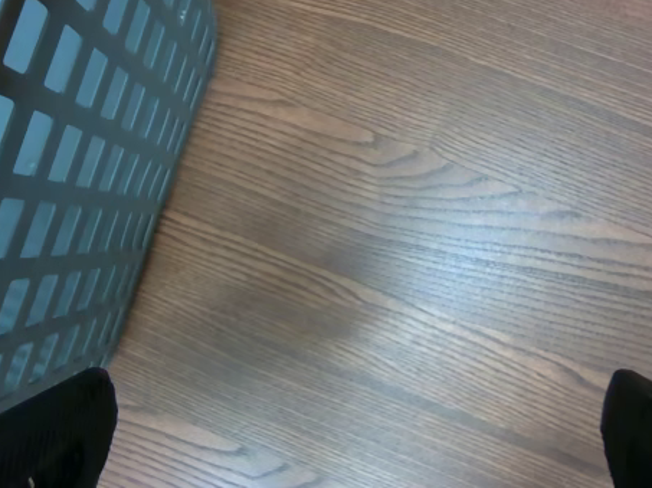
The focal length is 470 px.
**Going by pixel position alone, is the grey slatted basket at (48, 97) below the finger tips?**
No.

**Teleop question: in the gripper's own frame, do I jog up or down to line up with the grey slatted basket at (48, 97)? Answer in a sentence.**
Shift up.

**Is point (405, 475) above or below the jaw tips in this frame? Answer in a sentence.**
Point (405, 475) appears below the jaw tips in the frame.

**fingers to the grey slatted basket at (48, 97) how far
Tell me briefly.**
Looks like 0.174 m.

